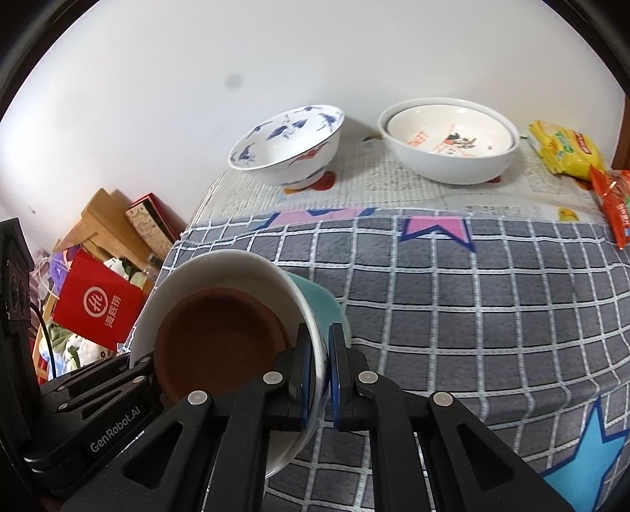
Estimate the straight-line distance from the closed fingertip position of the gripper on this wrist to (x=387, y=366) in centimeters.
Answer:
8.6

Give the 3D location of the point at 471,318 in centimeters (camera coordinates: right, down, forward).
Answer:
(13.4, 4.4, 18.1)

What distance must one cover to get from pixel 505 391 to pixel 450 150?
1.023 ft

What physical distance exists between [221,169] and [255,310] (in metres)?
0.49

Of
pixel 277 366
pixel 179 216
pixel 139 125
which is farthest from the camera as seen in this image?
pixel 179 216

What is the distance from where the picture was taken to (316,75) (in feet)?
1.00

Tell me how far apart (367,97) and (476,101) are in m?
0.19

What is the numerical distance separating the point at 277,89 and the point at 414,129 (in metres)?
0.24

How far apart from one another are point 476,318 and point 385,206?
0.17 metres

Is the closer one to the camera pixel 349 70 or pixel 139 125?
pixel 349 70

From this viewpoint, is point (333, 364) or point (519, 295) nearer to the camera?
point (333, 364)

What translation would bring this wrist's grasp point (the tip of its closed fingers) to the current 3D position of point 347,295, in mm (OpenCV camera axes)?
(25, -11, 100)

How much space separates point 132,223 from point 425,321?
0.85 metres

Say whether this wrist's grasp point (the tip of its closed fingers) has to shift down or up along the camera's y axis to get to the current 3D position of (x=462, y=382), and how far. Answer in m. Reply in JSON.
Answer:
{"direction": "down", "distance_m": 0.054}

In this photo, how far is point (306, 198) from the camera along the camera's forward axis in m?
0.33

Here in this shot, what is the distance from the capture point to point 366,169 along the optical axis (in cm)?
33.2

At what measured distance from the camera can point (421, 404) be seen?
66 mm

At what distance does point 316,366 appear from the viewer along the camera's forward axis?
87 millimetres

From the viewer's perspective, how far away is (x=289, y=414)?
65mm

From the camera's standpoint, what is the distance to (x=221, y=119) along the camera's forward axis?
0.39 m

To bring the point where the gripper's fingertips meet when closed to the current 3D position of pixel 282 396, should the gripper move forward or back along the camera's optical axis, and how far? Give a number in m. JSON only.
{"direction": "back", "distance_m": 0.057}

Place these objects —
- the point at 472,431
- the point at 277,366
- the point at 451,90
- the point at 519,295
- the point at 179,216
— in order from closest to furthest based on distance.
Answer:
1. the point at 472,431
2. the point at 277,366
3. the point at 519,295
4. the point at 451,90
5. the point at 179,216

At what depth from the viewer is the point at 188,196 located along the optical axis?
0.57m

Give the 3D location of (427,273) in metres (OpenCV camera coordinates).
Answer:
(0.103, 0.005, 0.217)

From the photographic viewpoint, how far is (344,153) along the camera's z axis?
0.37 meters

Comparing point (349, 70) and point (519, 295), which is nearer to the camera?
point (519, 295)

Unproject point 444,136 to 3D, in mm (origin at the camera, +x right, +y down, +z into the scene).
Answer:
(197, -209, 306)
